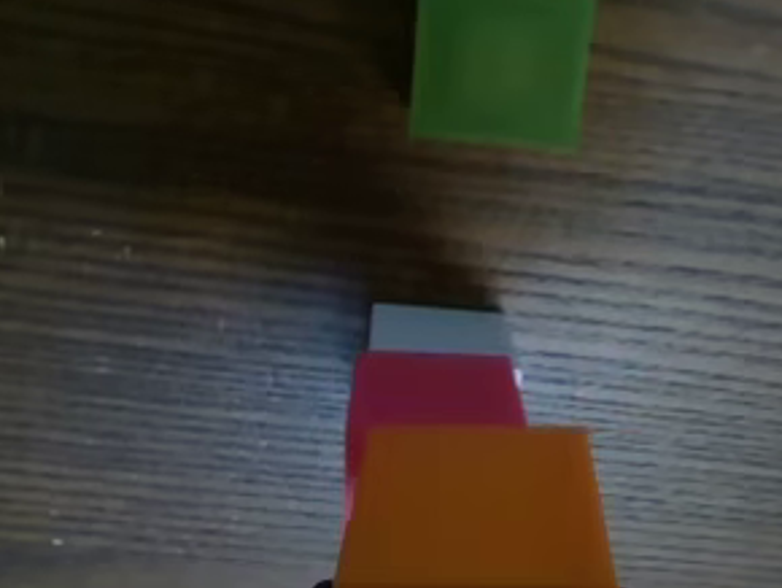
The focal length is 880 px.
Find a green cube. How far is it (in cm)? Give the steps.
Location: (502, 52)
Edges: (416, 44), (585, 61)
Apparent size = √((585 − 416)² + (61 − 44)²) = 170 px
True size ≈ 2.5 cm
Depth = focal length × true size ÷ apparent size = 880 × 2.5 ÷ 170 = 12.9 cm
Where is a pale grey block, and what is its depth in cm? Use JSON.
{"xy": [438, 330], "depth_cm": 16.2}
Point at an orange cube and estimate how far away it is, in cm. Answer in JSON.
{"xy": [478, 586], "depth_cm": 8.4}
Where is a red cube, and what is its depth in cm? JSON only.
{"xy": [435, 403], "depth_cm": 13.2}
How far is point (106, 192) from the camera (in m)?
0.156
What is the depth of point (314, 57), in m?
0.151
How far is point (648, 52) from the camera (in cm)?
15.5
